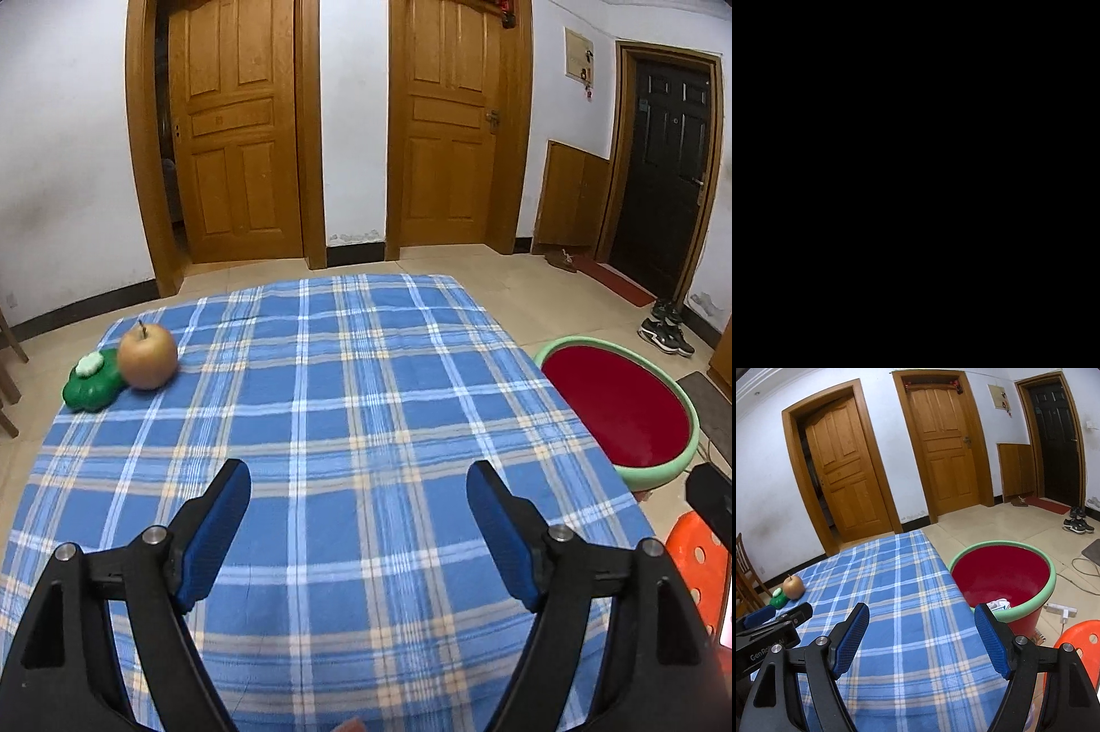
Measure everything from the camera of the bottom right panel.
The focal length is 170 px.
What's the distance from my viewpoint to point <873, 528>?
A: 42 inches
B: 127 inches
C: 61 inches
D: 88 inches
D
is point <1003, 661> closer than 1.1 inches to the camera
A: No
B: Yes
A
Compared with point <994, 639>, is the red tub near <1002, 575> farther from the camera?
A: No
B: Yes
B
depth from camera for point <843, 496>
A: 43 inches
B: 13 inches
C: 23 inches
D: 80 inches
D
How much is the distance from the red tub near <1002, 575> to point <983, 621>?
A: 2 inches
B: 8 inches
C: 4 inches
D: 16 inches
D
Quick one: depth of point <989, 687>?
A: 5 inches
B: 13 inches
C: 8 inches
A
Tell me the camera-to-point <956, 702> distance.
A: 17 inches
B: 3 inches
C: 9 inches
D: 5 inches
D
